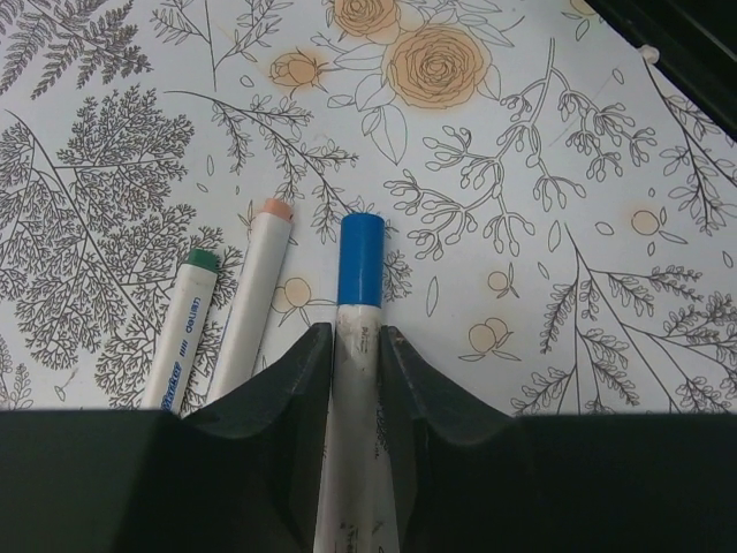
Compute the depth of the point at 298,325 in camera coordinates. Measure in centimetres. Number only.
Answer:
15.8
Compute the depth of the point at 652,101 in camera coordinates. Measure in centimetres. Number only.
Answer:
16.4
Compute the depth of the point at 670,254 in camera coordinates. Measure in centimetres. Number only.
Answer:
15.1
Compute the depth of the point at 78,181 in camera coordinates. Measure in centimetres. Number only.
Answer:
18.1
Compute the depth of the point at 55,504 in camera coordinates. Measure in centimetres. Number only.
Answer:
3.0
Compute the depth of the point at 709,84 in camera coordinates. Measure in centimetres. Number only.
Answer:
16.5
What's the camera's distance to the point at 67,61? Measure in centimetres. Number only.
Answer:
19.6
What's the spatial distance between the point at 670,254 and the point at 78,181? Measure in centimetres. Number only.
Answer:
22.3
